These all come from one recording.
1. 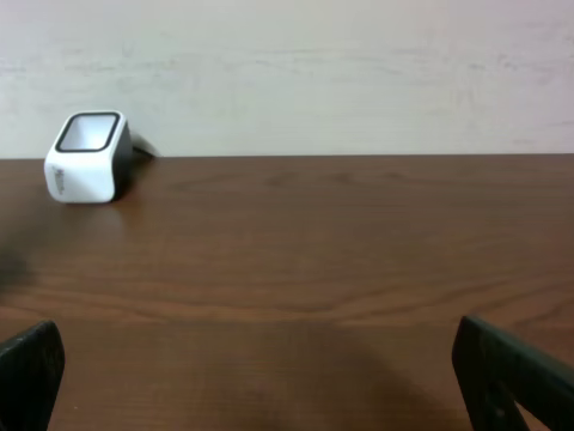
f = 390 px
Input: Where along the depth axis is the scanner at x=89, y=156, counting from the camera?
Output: 443 mm
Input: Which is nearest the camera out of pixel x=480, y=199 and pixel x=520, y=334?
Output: pixel x=520, y=334
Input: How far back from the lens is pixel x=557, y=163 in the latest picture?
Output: 576 mm
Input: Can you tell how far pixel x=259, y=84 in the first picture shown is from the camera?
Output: 539 mm
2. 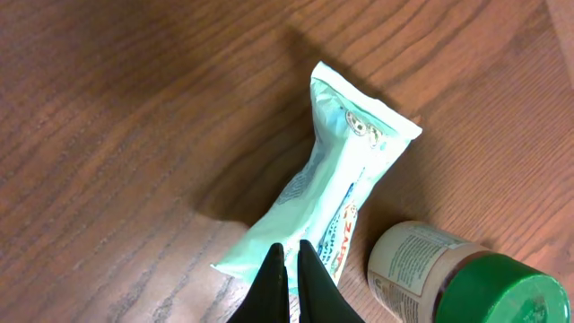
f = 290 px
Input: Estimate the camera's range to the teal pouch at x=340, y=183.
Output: 136 mm
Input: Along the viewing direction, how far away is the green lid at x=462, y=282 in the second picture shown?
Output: 143 mm
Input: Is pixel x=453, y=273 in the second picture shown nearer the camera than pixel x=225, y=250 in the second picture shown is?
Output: yes
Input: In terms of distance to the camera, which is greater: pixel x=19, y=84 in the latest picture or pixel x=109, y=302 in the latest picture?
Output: pixel x=109, y=302 in the latest picture
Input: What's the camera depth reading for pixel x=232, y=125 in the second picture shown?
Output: 166 mm
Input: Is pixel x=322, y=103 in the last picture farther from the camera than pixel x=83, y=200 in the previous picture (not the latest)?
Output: no
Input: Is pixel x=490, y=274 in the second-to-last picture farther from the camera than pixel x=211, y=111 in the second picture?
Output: yes
